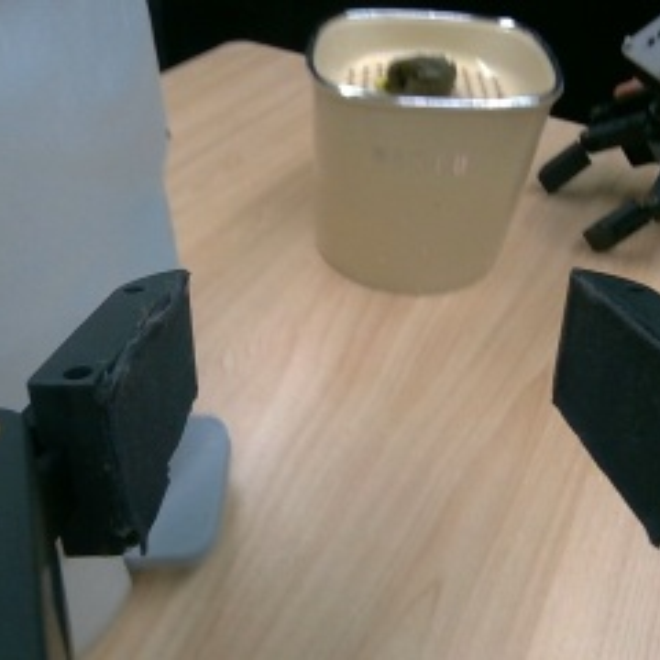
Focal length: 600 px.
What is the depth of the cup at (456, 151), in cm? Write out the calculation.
True size ≈ 12.5 cm
Endpoints: (314, 151), (534, 151)
Size in pixels = 534 - 314 = 220 px
Depth = focal length · true size / size in pixels = 600 · 12.5 / 220 = 34.1 cm
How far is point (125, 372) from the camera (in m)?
0.077
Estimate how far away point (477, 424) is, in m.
0.316
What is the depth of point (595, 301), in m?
0.097
